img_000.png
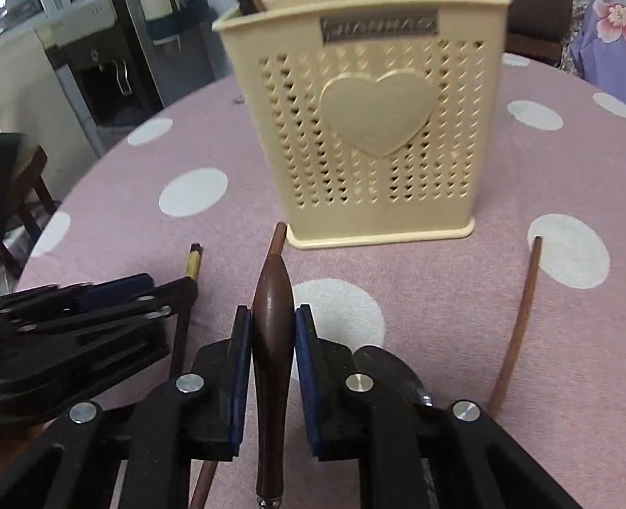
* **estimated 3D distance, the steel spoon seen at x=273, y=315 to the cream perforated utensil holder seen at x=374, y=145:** 0.108 m.
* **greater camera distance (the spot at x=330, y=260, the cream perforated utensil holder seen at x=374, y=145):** The spot at x=330, y=260.
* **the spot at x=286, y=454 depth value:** 0.155 m.
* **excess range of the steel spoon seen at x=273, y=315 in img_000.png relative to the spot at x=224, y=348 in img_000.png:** 0.023 m.
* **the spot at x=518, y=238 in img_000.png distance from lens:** 0.218 m.
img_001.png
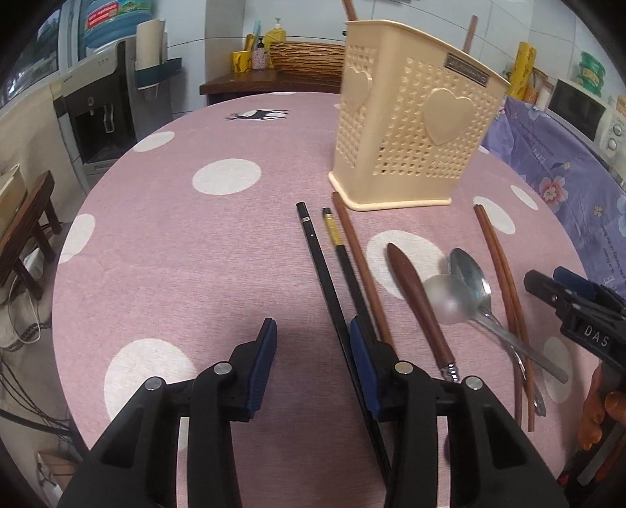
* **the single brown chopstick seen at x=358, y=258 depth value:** 0.165 m.
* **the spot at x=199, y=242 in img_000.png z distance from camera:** 0.264 m.
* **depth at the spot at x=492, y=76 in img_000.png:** 0.141 m.
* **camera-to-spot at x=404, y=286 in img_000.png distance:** 0.211 m.
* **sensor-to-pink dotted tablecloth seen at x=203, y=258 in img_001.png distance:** 0.155 m.
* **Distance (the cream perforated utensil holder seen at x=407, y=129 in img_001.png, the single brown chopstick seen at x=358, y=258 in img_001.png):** 0.102 m.
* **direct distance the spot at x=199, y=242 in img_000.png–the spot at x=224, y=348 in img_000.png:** 0.183 m.
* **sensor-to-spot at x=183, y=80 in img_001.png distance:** 0.598 m.
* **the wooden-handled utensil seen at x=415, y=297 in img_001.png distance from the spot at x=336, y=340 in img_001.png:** 0.058 m.
